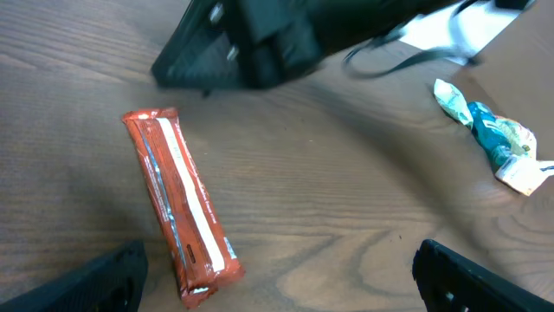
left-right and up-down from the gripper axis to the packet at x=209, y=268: left: 5.1 cm, down: 9.5 cm
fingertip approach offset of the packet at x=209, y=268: 8.1 cm
